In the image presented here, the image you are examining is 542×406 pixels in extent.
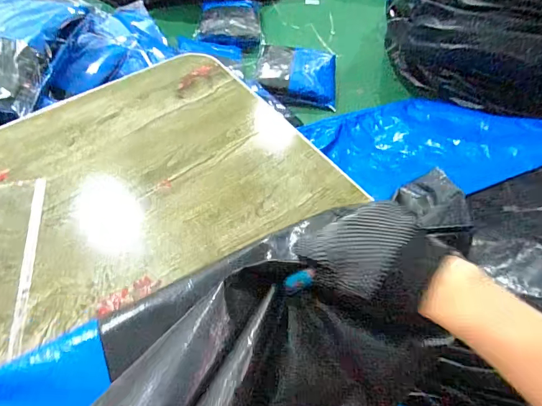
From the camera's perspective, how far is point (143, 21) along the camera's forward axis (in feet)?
4.113

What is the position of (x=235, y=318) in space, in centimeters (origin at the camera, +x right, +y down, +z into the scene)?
(-2.9, 9.4, 30.2)

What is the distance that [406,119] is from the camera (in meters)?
1.176

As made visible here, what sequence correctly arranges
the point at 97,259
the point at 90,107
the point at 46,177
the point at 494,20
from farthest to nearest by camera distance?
1. the point at 494,20
2. the point at 90,107
3. the point at 46,177
4. the point at 97,259

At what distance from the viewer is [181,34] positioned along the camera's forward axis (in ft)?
4.585

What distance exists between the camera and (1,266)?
442 mm

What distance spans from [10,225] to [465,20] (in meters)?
1.222

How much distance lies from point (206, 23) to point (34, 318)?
52.99 inches

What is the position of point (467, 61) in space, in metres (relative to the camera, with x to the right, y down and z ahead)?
(0.574, -0.419, 1.152)

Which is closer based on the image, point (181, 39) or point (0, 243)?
point (0, 243)

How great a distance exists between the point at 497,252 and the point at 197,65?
703 mm

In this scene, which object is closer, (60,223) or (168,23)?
(60,223)

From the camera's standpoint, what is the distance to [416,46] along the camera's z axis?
47.35 inches

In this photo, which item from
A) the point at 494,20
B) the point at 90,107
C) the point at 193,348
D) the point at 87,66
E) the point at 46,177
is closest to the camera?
the point at 193,348

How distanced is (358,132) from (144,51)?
64.5cm

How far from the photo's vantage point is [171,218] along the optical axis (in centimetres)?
49.0

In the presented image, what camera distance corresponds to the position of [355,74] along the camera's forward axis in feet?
4.763

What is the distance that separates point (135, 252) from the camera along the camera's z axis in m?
0.458

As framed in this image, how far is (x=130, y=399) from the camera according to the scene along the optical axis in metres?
0.237

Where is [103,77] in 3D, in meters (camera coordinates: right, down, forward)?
(-0.372, -0.279, 0.806)

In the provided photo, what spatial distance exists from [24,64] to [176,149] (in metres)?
0.374

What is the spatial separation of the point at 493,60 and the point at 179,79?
94.8 centimetres

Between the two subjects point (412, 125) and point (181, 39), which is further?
point (181, 39)
